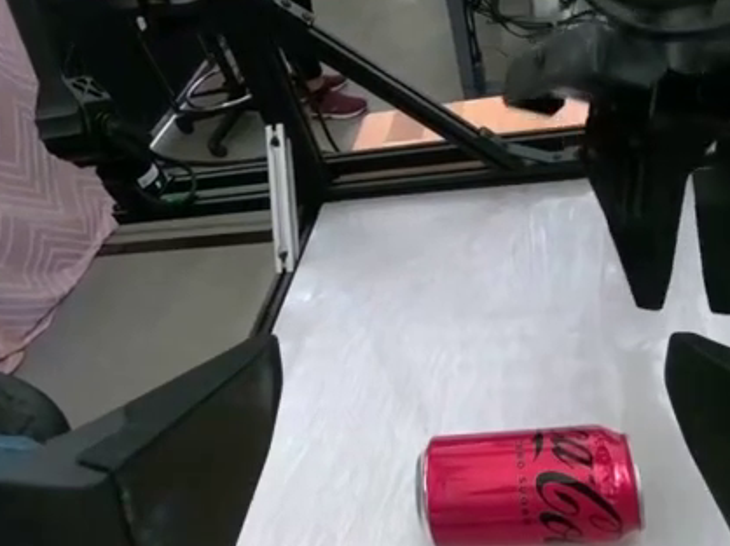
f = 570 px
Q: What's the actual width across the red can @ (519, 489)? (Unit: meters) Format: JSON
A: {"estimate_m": 0.061}
